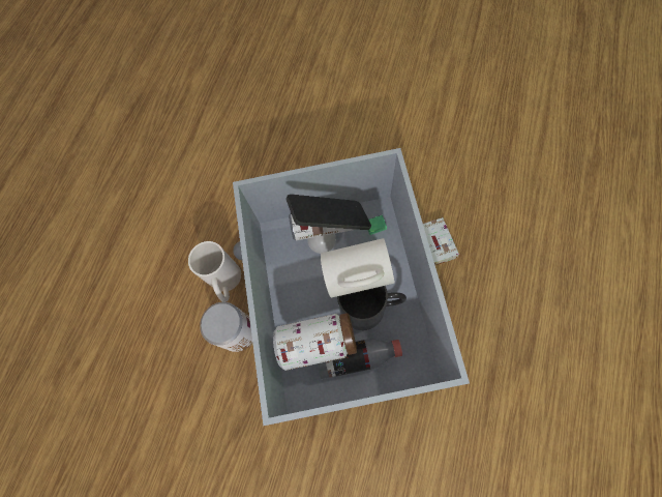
[request] Check whether the distance from the camera to the can at pixel (227, 327) is below 90cm. Return a boolean.
[reply] true
[request] Roughly how far is the can at pixel (227, 327) from the jar at pixel (313, 341) in the actual scene in centimetres?
[reply] 16.2cm
[request] Find the real distance, not the image one, between the mug at pixel (368, 305) and the point at (564, 118). Measure in centimetres.
[reply] 60.8cm
[request] Relative to the camera, is the jar at pixel (313, 341) farther off than the point at (5, 4)? Return a boolean.
[reply] false
